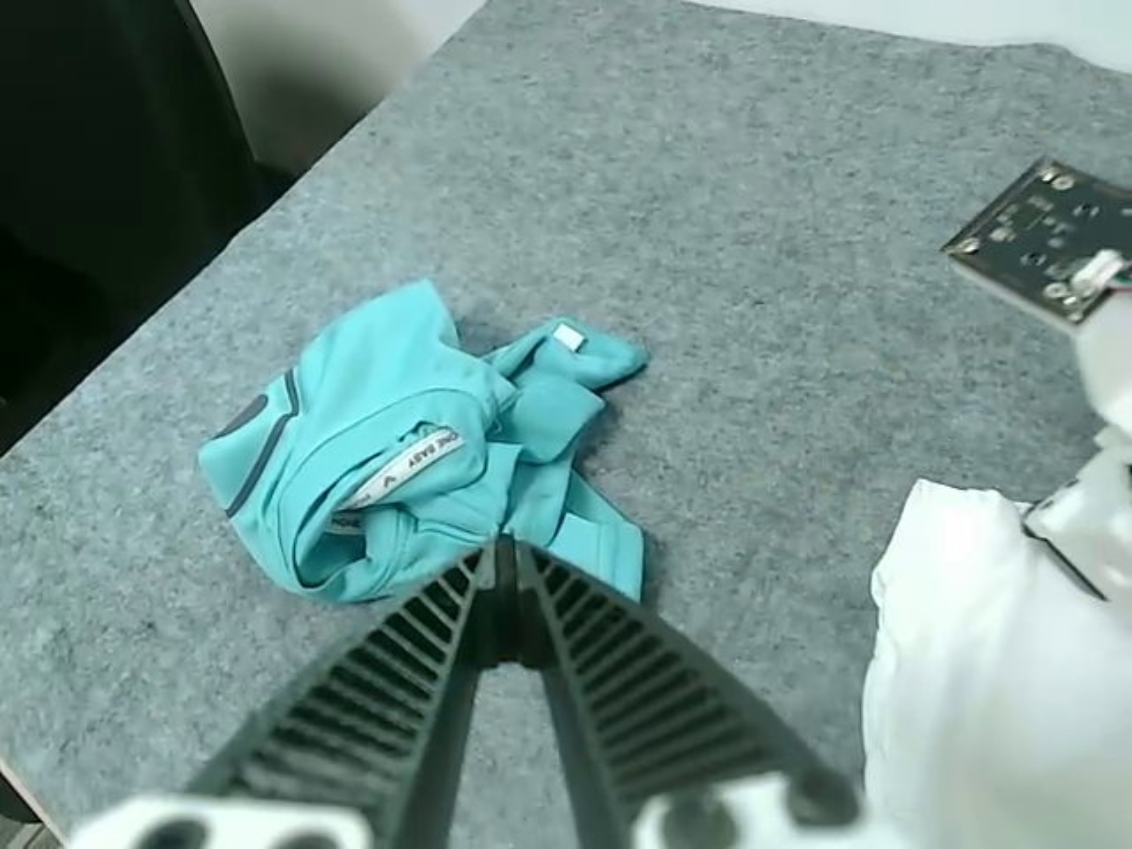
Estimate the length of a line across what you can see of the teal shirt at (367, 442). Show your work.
Physical size: about 16.0 cm
Opposite edges: (207, 442), (579, 442)
Apparent size = 579 - 207 = 372 px
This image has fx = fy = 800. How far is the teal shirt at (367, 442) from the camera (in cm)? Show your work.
Depth = focal length * physical size / apparent size = 800 * 16.0 / 372 = 34.4 cm
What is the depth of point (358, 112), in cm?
86.7
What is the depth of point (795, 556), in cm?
32.1
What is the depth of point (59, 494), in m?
0.410
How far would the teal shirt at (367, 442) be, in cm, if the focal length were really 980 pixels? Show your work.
Depth = focal length * physical size / apparent size = 980 * 16.0 / 372 = 42.2 cm
